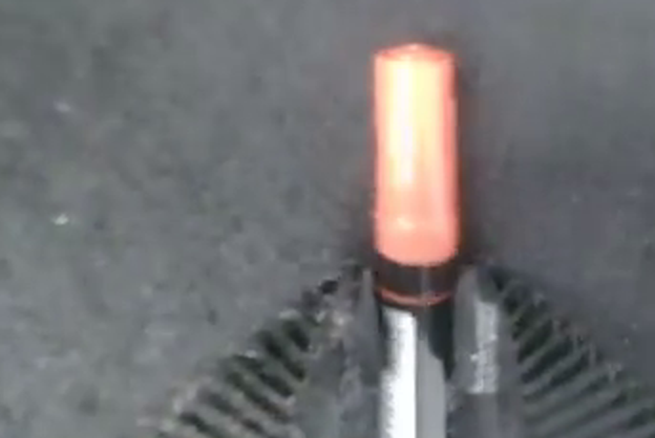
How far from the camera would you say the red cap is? ~10.3 centimeters
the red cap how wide ~1.0 centimeters
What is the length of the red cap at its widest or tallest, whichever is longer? ~2.7 centimeters
